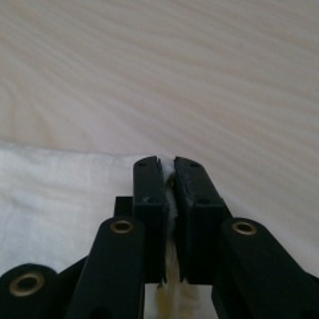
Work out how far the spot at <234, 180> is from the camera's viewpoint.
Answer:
15.8 centimeters
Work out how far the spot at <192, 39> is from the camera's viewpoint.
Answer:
21.3 centimeters
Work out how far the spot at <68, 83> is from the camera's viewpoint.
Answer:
18.8 centimeters
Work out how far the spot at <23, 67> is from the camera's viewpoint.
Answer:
19.4 centimeters
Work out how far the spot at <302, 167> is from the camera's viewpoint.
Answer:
16.3 centimeters
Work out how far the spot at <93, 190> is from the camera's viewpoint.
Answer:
13.7 centimeters
